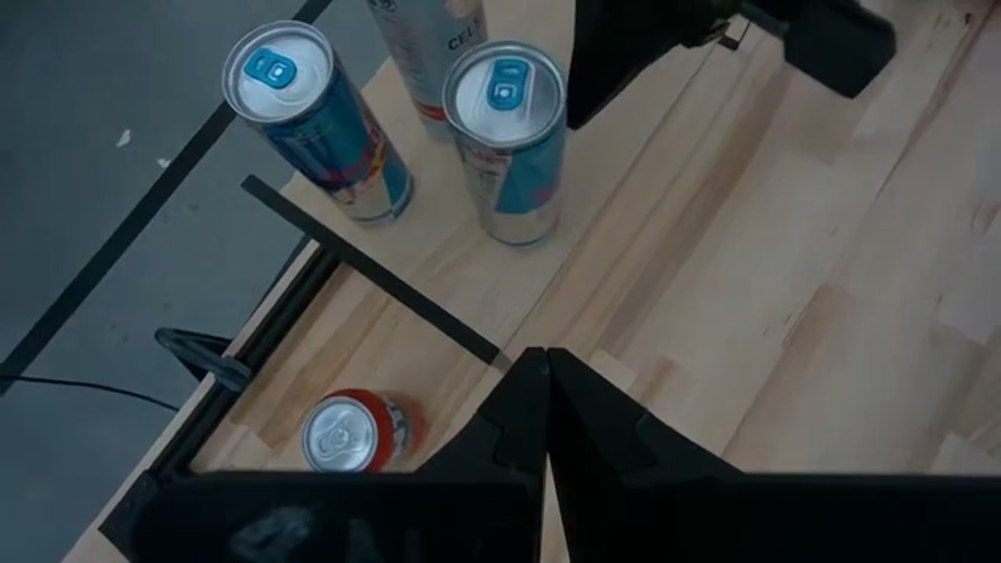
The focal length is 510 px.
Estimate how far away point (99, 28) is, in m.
1.668
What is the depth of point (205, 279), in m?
1.425
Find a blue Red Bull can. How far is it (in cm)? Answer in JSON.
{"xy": [290, 91], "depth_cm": 22.1}
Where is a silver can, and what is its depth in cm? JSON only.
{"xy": [505, 85], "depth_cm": 21.1}
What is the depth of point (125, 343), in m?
1.406
